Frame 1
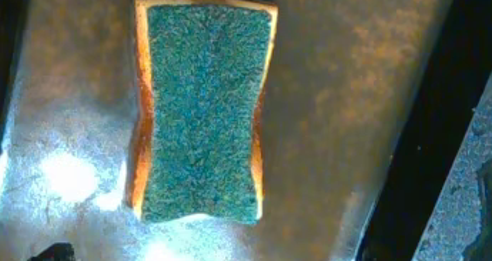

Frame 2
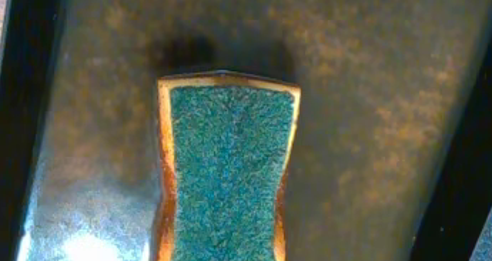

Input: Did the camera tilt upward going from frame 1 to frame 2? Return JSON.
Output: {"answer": "yes"}
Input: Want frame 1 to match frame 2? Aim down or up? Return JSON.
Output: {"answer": "up"}
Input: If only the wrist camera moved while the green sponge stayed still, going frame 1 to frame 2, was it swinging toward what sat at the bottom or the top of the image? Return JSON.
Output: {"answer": "the top"}
